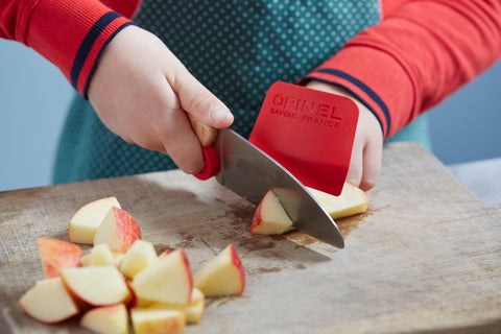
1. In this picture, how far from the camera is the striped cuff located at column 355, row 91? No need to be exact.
Roughly 0.61 metres.
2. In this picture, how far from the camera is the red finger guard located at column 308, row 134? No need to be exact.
Roughly 0.55 metres.
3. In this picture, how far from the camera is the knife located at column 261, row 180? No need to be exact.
Roughly 0.57 metres.
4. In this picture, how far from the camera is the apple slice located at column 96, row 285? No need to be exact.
Roughly 0.48 metres.
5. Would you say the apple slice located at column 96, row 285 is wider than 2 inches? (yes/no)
No.
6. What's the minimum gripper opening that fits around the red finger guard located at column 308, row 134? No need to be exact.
Roughly 0.06 metres.
